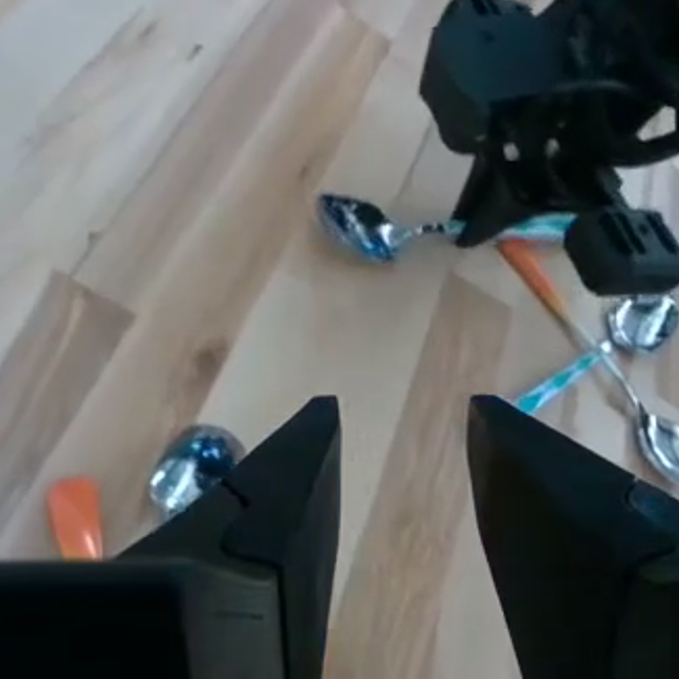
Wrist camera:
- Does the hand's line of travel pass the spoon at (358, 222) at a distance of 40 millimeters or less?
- Yes
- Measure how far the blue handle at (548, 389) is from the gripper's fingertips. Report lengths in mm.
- 286 millimeters
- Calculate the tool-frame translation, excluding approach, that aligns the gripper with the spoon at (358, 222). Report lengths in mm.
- Left 3 millimeters, down 24 millimeters
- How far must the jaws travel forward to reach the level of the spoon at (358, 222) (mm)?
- 259 millimeters
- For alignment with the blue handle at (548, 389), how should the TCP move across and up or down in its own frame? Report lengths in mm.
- Right 103 millimeters, down 114 millimeters
